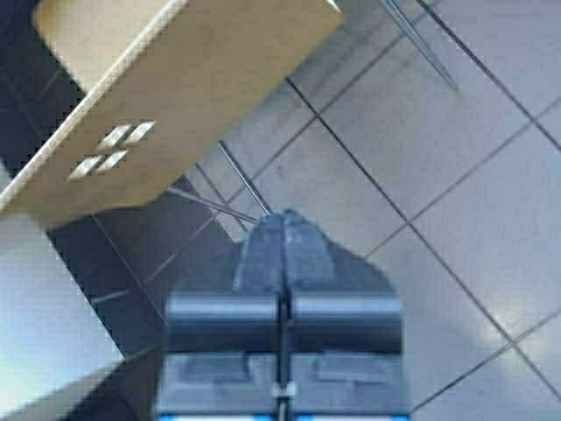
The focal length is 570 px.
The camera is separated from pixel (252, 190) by 47.1 inches.
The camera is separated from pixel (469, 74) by 40.4 inches.
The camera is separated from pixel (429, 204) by 42.0 inches.
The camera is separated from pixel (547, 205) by 39.3 inches.
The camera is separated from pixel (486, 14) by 39.7 inches.
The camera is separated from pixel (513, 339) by 40.7 inches.
